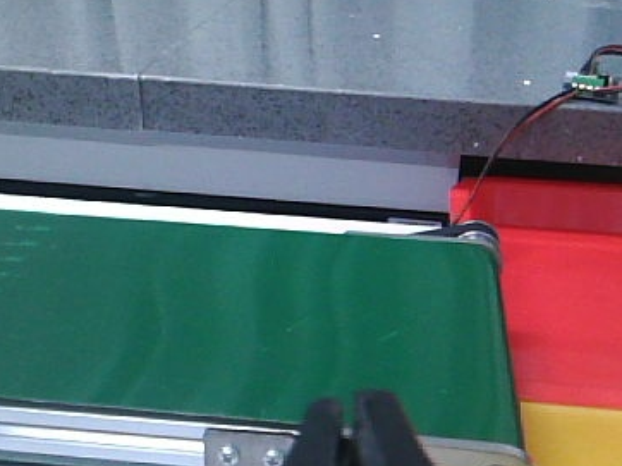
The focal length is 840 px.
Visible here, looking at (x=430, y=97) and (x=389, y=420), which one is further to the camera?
(x=430, y=97)

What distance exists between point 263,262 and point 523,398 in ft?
0.434

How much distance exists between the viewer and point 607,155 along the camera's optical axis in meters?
0.545

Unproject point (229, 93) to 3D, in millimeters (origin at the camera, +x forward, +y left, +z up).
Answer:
(566, 54, 93)

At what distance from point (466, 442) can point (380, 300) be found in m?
0.097

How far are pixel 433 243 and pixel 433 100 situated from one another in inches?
6.37

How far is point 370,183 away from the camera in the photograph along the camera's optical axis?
59.4 centimetres

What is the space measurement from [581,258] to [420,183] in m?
0.120

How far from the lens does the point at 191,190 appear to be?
2.031ft

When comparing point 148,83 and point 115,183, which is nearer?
point 148,83

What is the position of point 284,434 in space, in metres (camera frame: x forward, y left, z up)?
(0.290, 0.009, -0.069)

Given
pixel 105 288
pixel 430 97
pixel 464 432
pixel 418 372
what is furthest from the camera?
pixel 430 97

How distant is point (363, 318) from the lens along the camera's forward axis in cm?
35.5

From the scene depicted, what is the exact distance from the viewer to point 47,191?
25.03 inches

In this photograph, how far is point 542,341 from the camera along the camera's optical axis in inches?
18.12

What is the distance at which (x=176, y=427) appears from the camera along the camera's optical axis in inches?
11.63

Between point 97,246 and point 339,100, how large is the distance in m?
0.214

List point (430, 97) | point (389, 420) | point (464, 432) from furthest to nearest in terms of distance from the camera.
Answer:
point (430, 97), point (464, 432), point (389, 420)

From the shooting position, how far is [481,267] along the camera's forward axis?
1.296 ft

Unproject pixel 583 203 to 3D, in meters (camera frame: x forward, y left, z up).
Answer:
(0.569, -0.185, 0.020)

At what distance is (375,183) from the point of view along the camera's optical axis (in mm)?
594

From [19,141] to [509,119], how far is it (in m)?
0.343
